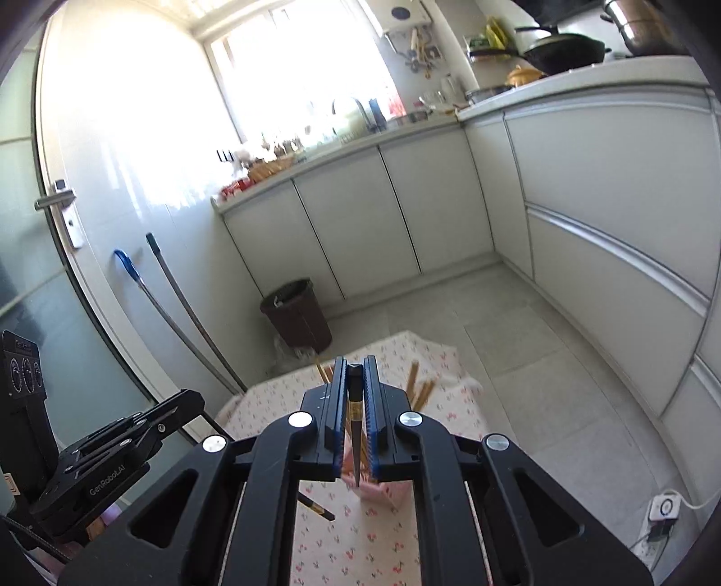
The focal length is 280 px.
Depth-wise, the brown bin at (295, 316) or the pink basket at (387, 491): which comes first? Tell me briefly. The pink basket, it seems.
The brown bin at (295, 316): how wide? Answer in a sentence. My estimate is 22.0 centimeters.
